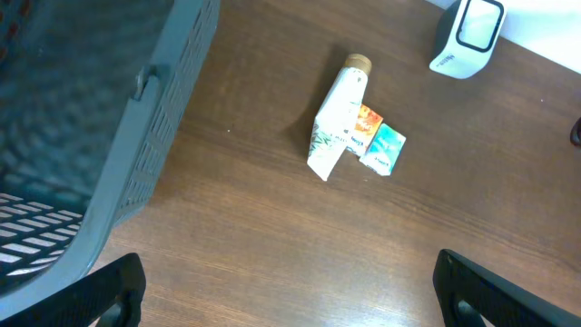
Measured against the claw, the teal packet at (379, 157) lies right.
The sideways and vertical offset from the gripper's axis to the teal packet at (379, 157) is 14.5 centimeters to the right and 13.3 centimeters down.
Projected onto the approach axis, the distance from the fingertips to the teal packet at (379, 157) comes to 37.3 centimeters.
